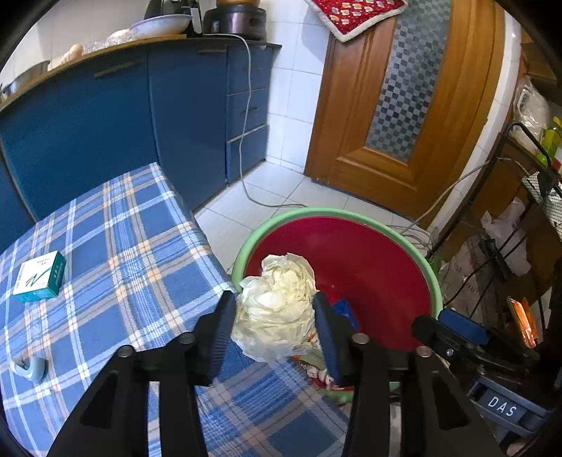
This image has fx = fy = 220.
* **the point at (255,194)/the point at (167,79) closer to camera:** The point at (167,79).
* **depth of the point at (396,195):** 107.1cm.
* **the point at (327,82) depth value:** 82.5cm.
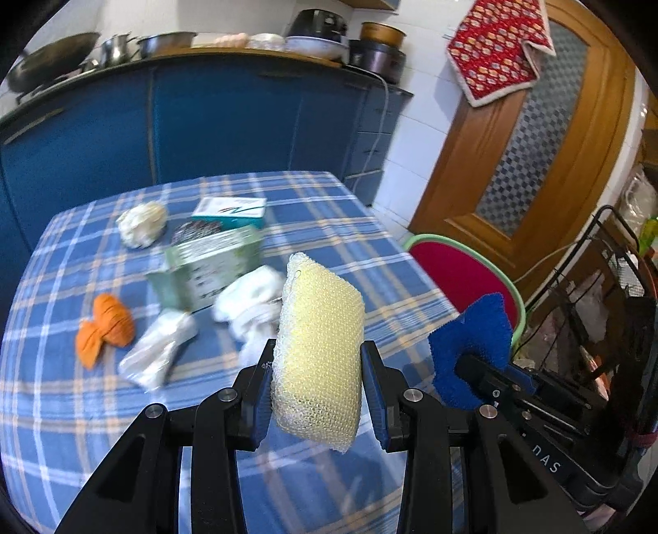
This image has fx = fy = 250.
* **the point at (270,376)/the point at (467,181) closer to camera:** The point at (270,376).
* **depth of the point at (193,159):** 53.4cm.
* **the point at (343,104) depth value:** 79.4cm.
